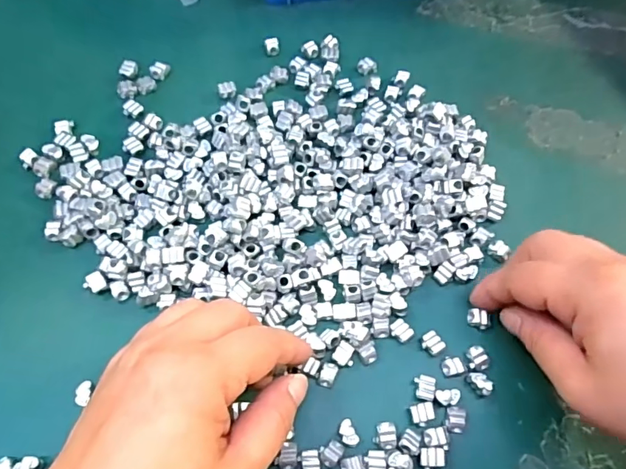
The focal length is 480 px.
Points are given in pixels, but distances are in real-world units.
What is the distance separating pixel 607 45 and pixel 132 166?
34.1 centimetres

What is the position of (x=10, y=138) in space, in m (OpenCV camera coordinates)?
(-0.190, -0.061, 0.305)

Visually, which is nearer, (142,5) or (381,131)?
(381,131)

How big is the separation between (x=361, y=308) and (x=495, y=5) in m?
0.263

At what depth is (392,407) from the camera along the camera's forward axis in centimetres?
24.8

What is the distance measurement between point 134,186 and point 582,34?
33.3 cm

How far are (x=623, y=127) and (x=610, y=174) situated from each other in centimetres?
4.0

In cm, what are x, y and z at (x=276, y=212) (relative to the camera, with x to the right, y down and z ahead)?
(-2.2, -1.3, 28.4)

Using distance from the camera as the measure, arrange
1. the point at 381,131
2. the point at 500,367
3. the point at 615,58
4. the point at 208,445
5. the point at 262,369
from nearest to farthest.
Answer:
the point at 208,445
the point at 262,369
the point at 500,367
the point at 381,131
the point at 615,58

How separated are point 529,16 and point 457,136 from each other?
0.134 metres

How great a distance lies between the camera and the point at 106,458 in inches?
6.59

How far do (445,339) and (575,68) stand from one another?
8.78 inches

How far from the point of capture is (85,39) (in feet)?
1.136

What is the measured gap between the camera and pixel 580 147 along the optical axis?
31.8cm

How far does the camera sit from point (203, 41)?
13.80 inches

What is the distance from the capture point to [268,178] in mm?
294

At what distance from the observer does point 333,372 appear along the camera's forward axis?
25.1 centimetres

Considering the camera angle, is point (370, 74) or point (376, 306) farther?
point (370, 74)

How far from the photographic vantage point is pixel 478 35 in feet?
1.164

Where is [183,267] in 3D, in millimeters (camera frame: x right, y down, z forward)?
(-71, 18, 264)

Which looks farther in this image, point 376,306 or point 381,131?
point 381,131

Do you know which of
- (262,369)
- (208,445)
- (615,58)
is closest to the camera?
(208,445)

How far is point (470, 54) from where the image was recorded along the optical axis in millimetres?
347
